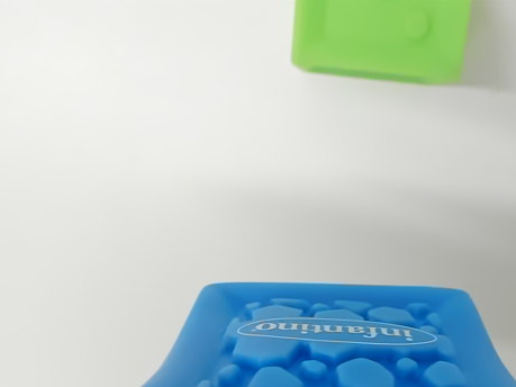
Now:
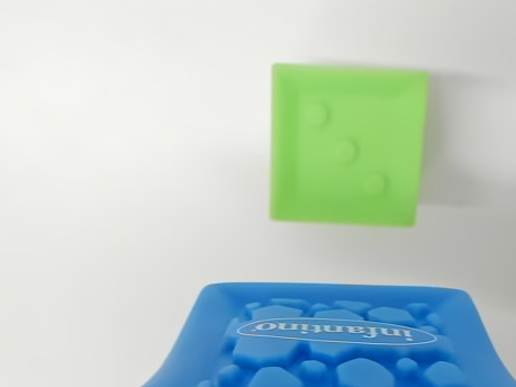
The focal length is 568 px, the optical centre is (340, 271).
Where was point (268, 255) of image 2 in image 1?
[282, 140]
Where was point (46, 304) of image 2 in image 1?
[31, 185]
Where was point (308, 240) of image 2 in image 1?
[328, 124]
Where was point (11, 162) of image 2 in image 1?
[0, 15]
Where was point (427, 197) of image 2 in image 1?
[465, 79]
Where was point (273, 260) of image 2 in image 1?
[288, 146]
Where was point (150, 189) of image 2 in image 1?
[153, 54]
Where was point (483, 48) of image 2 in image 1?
out of view
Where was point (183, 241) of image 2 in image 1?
[188, 118]
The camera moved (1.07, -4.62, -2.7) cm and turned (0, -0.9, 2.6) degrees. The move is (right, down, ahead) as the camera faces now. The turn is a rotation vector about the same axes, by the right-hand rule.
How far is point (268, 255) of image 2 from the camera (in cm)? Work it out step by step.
In image 1: (282, 140)
Lens distortion: small
Without the rotation = (282, 140) rotated by (0, 0.9, -2.6) degrees = (285, 143)
Parallax in y = 143 - 255 = -112 px
Pixels from centre = 143 - 271 = -128 px
Depth = (focal length * move down - pixels from centre * move ahead) / parallax = (568 * (-4.62) - (-128) * (-2.7)) / (-112) = (-2624.16 - 345.6) / (-112) = -2969.76 / (-112) = 26.5 cm
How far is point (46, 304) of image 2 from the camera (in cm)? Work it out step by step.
In image 1: (31, 185)
Lens distortion: small
Without the rotation = (31, 185) rotated by (0, 0.9, -2.6) degrees = (39, 200)
Parallax in y = 200 - 304 = -104 px
Pixels from centre = 200 - 271 = -71 px
Depth = (focal length * move down - pixels from centre * move ahead) / parallax = (568 * (-4.62) - (-71) * (-2.7)) / (-104) = (-2624.16 - 191.7) / (-104) = -2815.86 / (-104) = 27.1 cm
